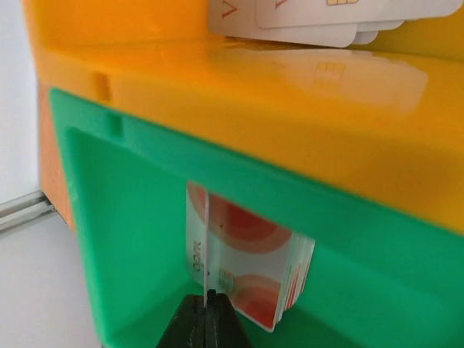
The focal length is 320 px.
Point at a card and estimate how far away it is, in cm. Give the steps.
Location: (274, 12)
Edges: (256, 14), (378, 14)
Span in the image = 378 - 256 = 122 px
Physical span ≈ 3.5 cm
Distance from the camera = focal length * physical span / span in the image = 320 * 3.5 / 122 = 9.2 cm
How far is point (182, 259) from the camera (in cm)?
16.8
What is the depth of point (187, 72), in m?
0.064
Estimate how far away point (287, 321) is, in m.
0.155
